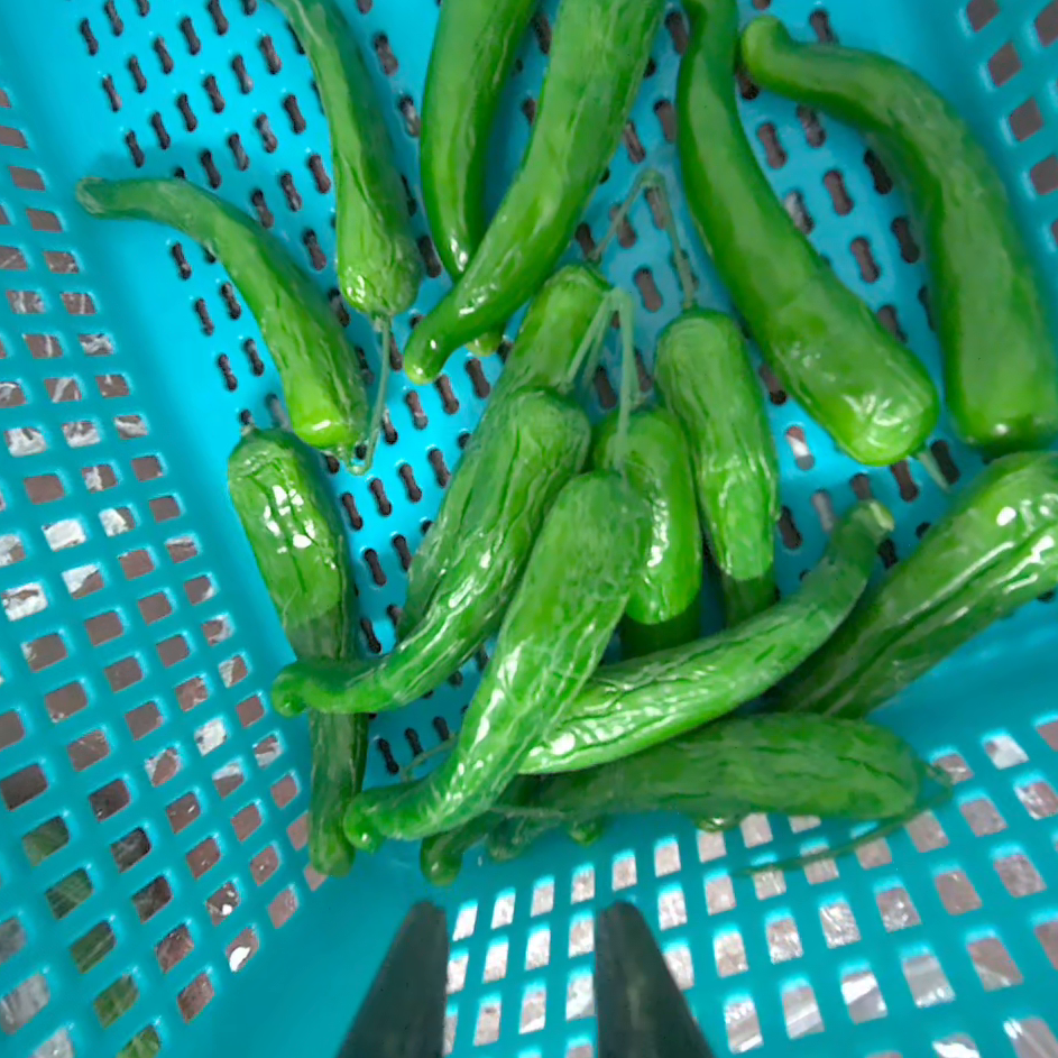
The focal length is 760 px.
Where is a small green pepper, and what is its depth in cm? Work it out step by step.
Location: (861, 383)
Opposite edges: (685, 55), (893, 462)
Size in pixels = √((893 − 685)² + (462 − 55)²) = 457 px
Physical size ≈ 9.2 cm
Distance from the camera = focal length × physical size / size in pixels = 760 × 9.2 / 457 = 15.3 cm
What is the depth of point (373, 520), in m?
0.20
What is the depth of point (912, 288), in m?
0.17
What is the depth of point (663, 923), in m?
0.16
